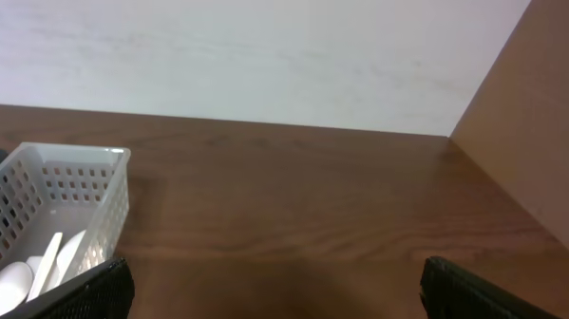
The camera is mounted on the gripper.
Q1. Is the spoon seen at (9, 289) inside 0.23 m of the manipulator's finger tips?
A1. No.

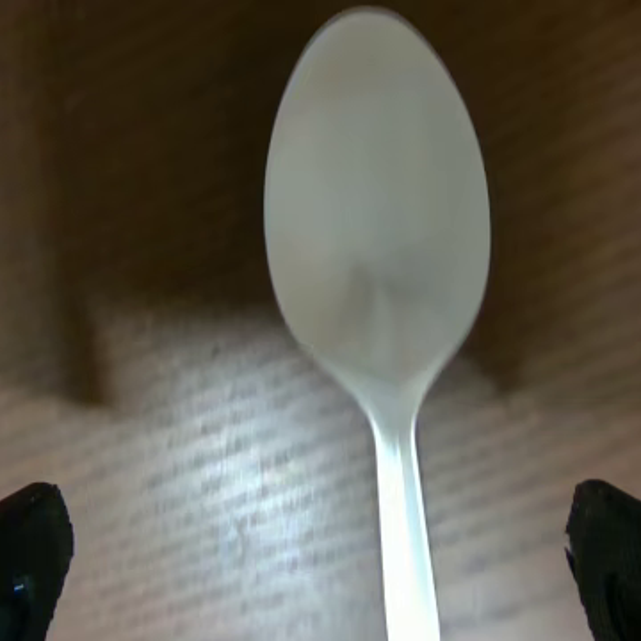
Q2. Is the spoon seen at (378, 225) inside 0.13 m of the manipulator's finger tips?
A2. Yes.

